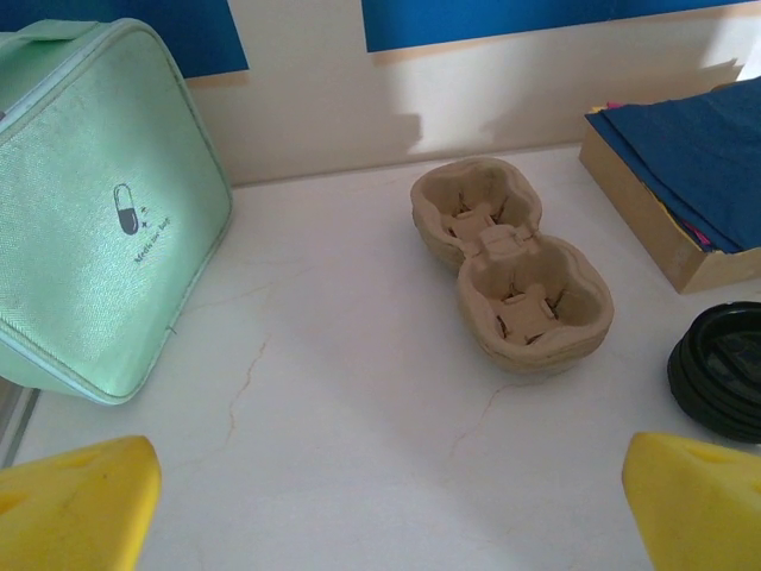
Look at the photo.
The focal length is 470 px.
the mint green pouch camera distance: 0.355 m.
gripper lateral delta to the cardboard box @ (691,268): 0.260 m right.
the mint green pouch offset from gripper (L/R): 0.206 m left.
